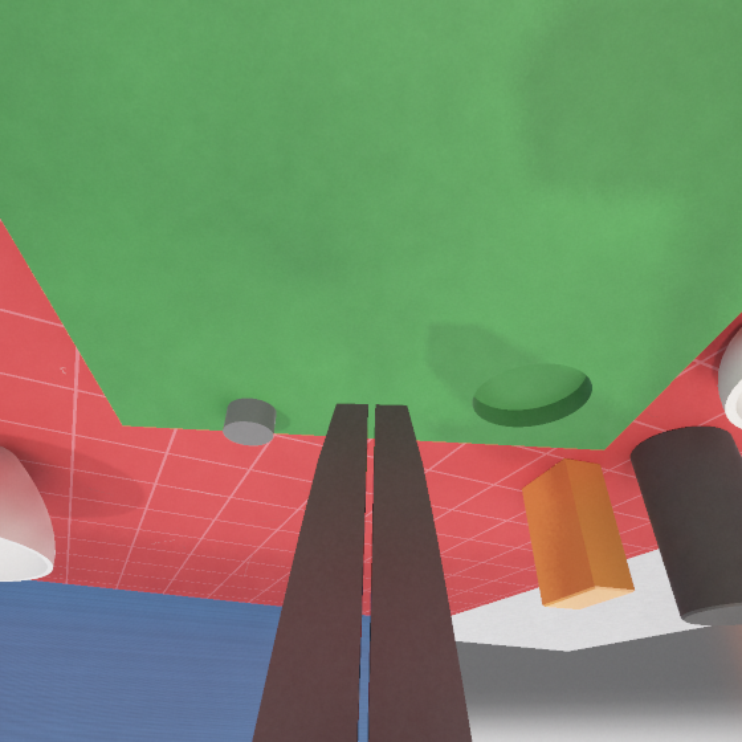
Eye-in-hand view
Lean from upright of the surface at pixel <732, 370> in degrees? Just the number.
8
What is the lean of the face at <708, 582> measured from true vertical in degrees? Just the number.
0
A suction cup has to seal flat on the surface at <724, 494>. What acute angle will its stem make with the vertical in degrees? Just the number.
90
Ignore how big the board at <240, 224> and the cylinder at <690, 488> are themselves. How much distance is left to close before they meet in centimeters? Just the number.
2.9
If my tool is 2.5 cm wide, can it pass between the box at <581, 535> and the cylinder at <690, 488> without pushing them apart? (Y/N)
N
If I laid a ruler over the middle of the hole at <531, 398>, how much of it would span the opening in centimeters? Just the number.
4.1
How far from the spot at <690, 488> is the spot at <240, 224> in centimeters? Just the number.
20.0
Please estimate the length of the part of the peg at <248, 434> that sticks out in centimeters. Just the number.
1.0
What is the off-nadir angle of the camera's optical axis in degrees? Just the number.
54
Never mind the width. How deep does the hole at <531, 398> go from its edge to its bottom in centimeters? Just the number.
0.8
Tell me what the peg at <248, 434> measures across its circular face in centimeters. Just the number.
1.8
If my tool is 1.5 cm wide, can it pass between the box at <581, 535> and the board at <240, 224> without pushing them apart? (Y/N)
Y
